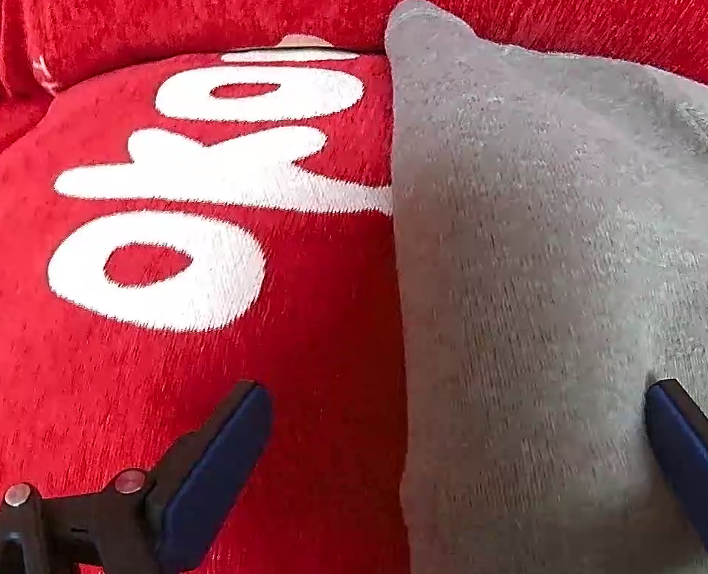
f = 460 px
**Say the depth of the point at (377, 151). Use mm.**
224 millimeters

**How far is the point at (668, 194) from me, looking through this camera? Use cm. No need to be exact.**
13 centimeters

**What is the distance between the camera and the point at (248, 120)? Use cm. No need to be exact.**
24 centimeters

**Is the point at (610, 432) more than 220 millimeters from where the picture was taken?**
no

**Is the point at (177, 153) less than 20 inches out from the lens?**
yes

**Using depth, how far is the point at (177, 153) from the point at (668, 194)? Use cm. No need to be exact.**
24 centimeters

